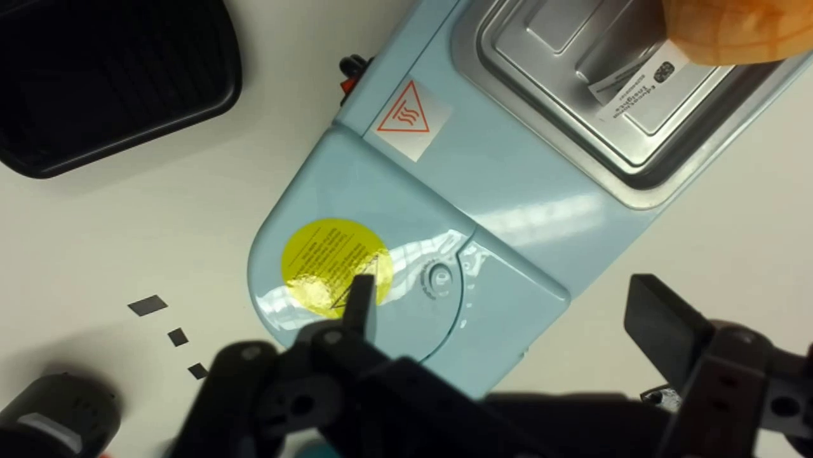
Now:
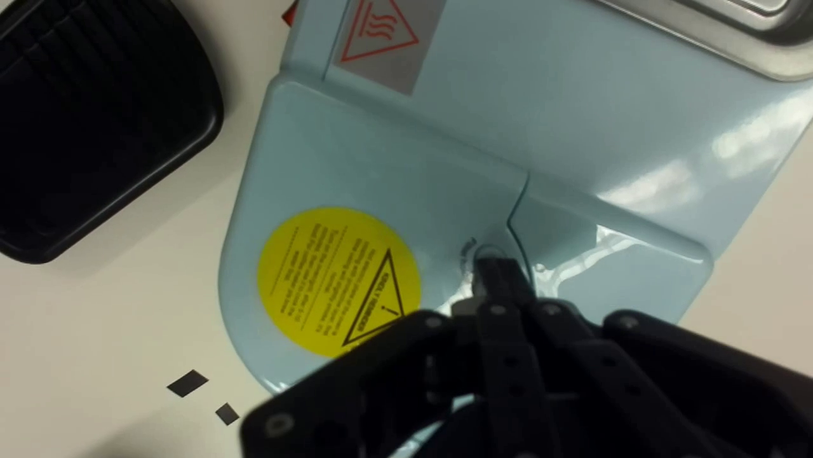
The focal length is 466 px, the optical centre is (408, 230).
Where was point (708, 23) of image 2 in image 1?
[597, 165]
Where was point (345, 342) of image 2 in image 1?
[332, 307]
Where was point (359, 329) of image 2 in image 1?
[343, 300]
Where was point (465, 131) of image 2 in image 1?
[443, 191]
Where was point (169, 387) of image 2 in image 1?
[129, 305]
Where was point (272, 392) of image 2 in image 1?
[271, 331]
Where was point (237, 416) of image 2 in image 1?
[187, 340]
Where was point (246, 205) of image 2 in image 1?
[289, 205]
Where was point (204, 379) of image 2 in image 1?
[164, 304]
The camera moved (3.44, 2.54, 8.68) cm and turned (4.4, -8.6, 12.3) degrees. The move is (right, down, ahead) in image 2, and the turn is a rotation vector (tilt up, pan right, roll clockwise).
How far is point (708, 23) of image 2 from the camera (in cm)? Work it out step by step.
Same point in image 1: (597, 165)
Lens distortion: small
Corrected for the turn = (597, 165) rotated by (-4.4, 8.6, -12.3) degrees = (665, 149)
Disparity in y = 149 - 23 = 126 px
Pixels from centre = 149 - 230 = -81 px
Depth = (focal length × move down - pixels from centre × move ahead) / disparity = (466 × 2.54 - (-81) × 8.68) / 126 = (1183.64 - (-703.08)) / 126 = 1886.72 / 126 = 15.0 cm
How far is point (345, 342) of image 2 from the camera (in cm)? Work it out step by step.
Same point in image 1: (332, 307)
Lens distortion: small
Corrected for the turn = (332, 307) rotated by (-4.4, 8.6, -12.3) degrees = (423, 350)
Disparity in x = 423 - 345 = 78 px
Pixels from centre = 423 - 408 = 15 px
Depth = (focal length × move right - pixels from centre × move ahead) / disparity = (466 × 3.44 - 15 × 8.68) / 78 = (1603.04 - 130.2) / 78 = 1472.84 / 78 = 18.9 cm
